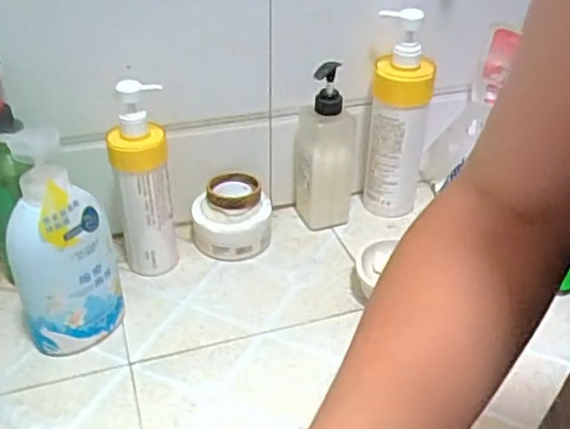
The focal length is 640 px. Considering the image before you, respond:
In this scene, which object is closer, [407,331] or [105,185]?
[407,331]

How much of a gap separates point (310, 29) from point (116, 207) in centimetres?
53.6

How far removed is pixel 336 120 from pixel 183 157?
0.679 ft

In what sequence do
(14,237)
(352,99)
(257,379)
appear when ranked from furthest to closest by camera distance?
(352,99) → (257,379) → (14,237)

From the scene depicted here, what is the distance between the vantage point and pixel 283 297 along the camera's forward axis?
0.769 m

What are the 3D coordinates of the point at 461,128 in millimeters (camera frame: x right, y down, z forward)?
(251, -122, 908)

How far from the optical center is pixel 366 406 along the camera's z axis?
26.3 centimetres

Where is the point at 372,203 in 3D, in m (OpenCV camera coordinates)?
(0.127, -0.016, 0.929)

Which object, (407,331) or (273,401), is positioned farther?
(273,401)

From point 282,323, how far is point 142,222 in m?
0.205

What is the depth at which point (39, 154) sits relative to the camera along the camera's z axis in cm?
58.7

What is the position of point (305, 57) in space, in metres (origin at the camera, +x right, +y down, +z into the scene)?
(0.041, -0.308, 1.254)

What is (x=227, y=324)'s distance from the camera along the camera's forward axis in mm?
731

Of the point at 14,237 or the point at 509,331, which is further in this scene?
the point at 14,237

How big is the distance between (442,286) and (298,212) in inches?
24.89

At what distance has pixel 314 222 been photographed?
90.3 centimetres

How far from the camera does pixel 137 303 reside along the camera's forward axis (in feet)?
2.464

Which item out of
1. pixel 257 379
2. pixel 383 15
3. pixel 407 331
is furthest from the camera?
pixel 383 15

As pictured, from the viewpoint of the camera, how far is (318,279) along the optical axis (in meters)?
0.805

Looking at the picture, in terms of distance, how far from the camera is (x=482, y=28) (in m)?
1.023

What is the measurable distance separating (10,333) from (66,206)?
212mm

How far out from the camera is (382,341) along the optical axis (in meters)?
0.283

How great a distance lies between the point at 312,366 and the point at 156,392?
168 millimetres
